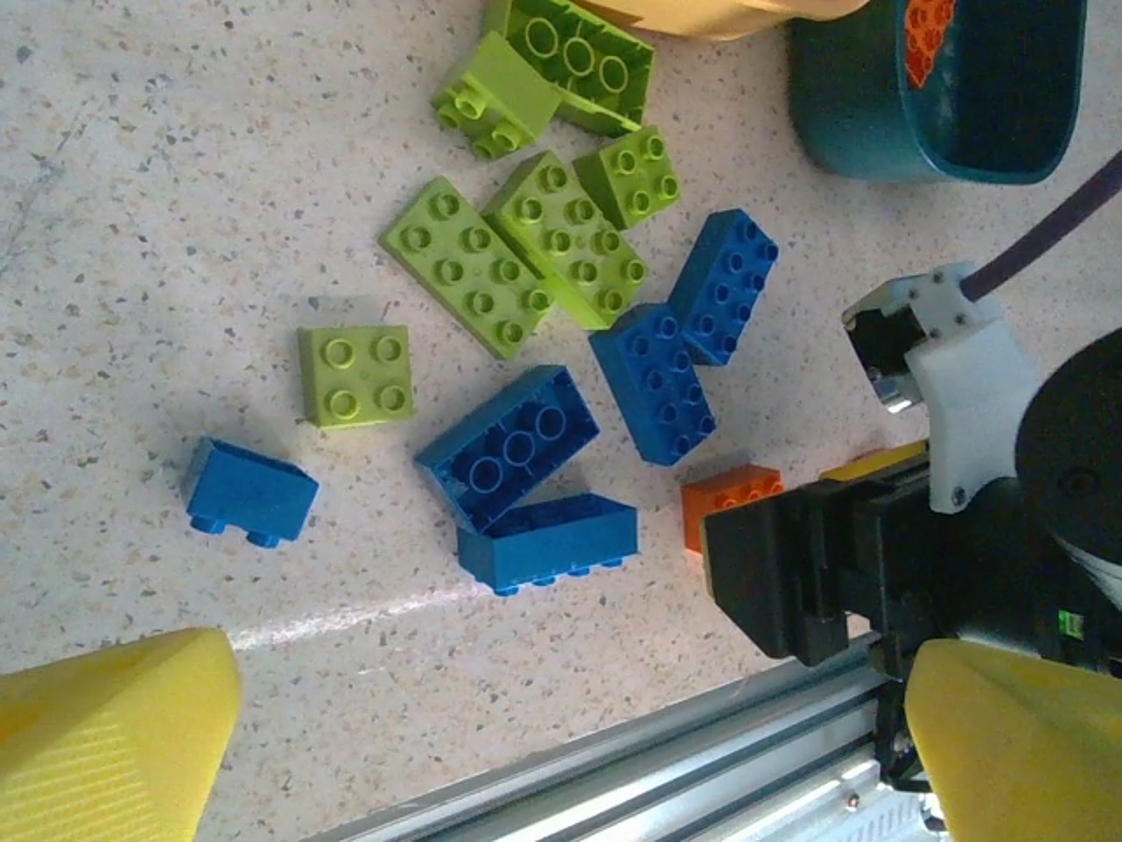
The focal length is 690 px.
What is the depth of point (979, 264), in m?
0.446
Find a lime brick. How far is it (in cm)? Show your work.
Location: (356, 378)
Edge pixels: (301, 380), (408, 370)
Size in pixels = √((408 - 301)² + (380 - 370)²) = 107 px
Real size ≈ 3.4 cm
Depth = focal length · real size / size in pixels = 690 · 3.4 / 107 = 21.9 cm
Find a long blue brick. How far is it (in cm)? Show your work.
Location: (544, 542)
Edge pixels: (462, 564), (637, 519)
Size in pixels = √((637 - 462)² + (564 - 519)²) = 181 px
Real size ≈ 7.0 cm
Depth = focal length · real size / size in pixels = 690 · 7.0 / 181 = 26.7 cm
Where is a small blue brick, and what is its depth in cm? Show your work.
Location: (719, 288)
Edge pixels: (690, 348), (750, 219)
Size in pixels = √((750 - 690)² + (348 - 219)²) = 142 px
Real size ≈ 6.5 cm
Depth = focal length · real size / size in pixels = 690 · 6.5 / 142 = 31.6 cm
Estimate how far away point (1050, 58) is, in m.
0.360
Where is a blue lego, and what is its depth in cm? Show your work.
Location: (532, 428)
Edge pixels: (447, 495), (579, 396)
Size in pixels = √((579 - 447)² + (495 - 396)²) = 165 px
Real size ≈ 6.2 cm
Depth = focal length · real size / size in pixels = 690 · 6.2 / 165 = 25.9 cm
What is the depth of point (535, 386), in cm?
25.2
